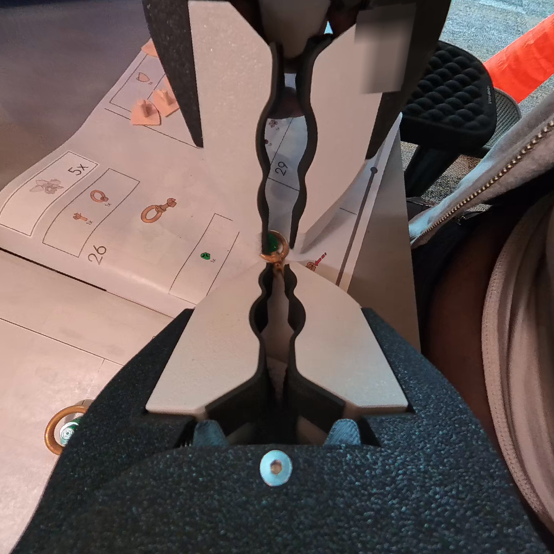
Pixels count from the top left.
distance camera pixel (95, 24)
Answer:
178 millimetres.
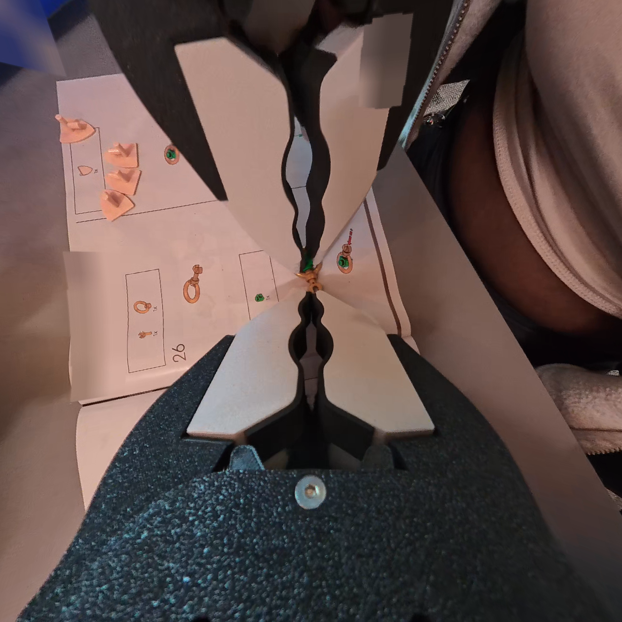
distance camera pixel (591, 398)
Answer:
159 millimetres.
